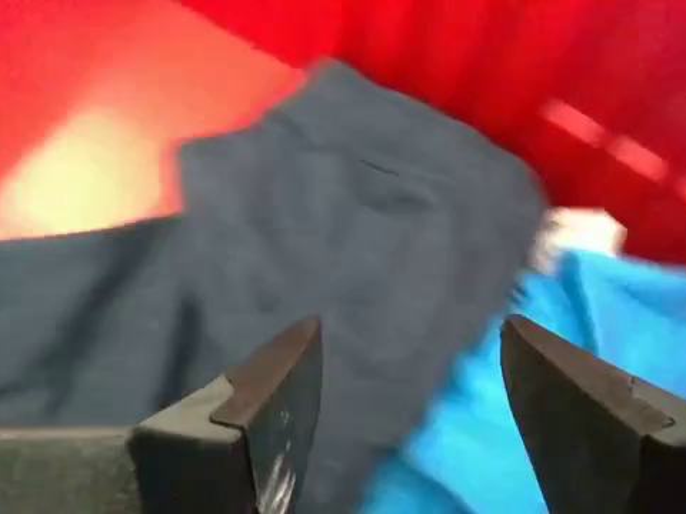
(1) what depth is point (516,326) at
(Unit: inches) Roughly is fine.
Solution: 4 in
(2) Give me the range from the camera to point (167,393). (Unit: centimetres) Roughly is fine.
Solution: 19 cm
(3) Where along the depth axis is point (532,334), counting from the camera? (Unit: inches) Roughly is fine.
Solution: 4 in
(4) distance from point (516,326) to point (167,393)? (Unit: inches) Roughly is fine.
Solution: 6 in
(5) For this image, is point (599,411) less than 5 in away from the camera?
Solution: yes
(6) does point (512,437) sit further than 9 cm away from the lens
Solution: yes
